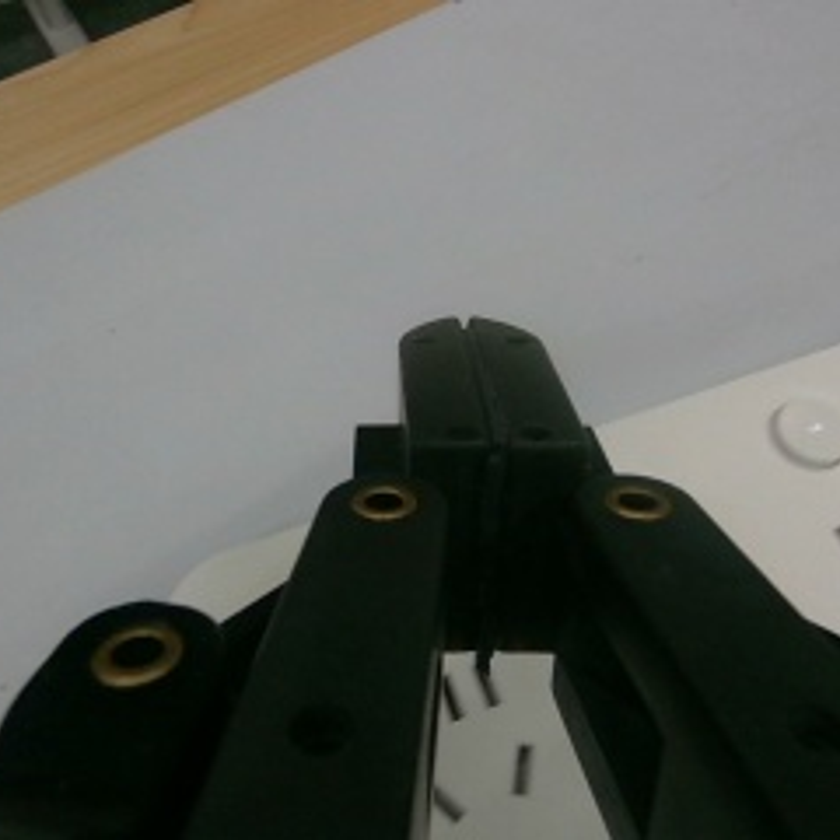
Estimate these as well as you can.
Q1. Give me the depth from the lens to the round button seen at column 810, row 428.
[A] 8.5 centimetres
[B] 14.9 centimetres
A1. [B] 14.9 centimetres

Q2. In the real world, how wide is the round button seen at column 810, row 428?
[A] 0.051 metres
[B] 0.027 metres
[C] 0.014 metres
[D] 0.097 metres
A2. [C] 0.014 metres

